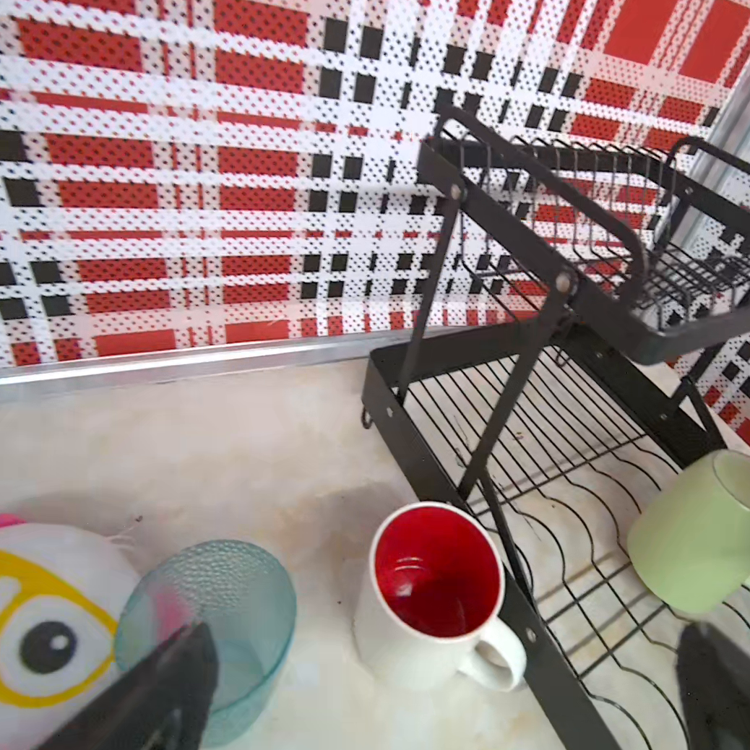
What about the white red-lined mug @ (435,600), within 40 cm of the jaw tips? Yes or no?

Yes.

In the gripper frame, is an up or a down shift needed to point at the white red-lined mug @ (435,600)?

Down.

